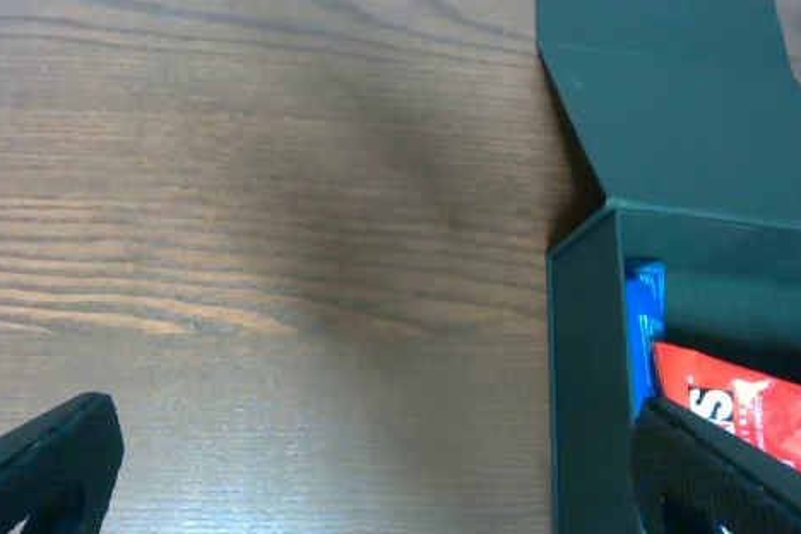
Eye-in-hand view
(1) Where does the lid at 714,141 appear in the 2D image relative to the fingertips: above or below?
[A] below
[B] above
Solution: B
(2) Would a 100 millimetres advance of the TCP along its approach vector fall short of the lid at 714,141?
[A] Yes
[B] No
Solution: A
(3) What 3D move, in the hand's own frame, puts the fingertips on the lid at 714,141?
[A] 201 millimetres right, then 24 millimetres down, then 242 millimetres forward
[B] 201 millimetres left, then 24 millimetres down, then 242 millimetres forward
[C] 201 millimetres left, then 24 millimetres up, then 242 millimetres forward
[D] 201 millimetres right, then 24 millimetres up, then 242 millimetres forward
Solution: A
